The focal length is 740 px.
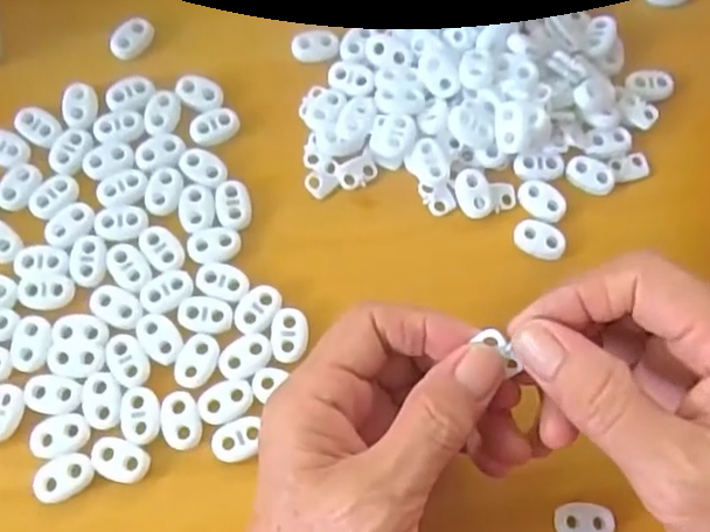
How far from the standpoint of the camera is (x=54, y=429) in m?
0.29

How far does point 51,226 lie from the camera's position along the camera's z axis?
1.023ft

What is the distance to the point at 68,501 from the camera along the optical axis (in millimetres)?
281

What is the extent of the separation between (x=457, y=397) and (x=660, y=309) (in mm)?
67

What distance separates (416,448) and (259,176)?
0.496 ft

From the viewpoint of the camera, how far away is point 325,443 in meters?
0.23

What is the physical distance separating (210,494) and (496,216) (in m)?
0.17

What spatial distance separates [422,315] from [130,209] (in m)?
0.14

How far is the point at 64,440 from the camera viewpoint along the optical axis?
28.5 cm

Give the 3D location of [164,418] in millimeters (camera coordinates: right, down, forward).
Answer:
(-76, 61, 292)

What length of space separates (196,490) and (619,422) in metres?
0.16

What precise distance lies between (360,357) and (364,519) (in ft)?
0.18

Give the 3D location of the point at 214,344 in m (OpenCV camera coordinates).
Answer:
(-0.058, 0.032, 0.302)

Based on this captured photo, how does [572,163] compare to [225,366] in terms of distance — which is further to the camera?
[572,163]

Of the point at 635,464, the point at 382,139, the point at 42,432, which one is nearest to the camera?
the point at 635,464

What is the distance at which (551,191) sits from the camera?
33.3cm

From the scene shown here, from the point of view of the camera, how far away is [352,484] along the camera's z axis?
0.732ft

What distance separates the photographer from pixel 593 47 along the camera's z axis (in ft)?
1.16

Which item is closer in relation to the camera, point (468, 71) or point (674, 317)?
point (674, 317)

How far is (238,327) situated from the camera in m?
0.30

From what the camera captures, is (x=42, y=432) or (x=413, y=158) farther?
(x=413, y=158)

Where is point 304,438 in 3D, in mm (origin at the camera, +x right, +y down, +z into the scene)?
(-16, 55, 234)

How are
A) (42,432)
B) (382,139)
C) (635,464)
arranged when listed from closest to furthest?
(635,464)
(42,432)
(382,139)
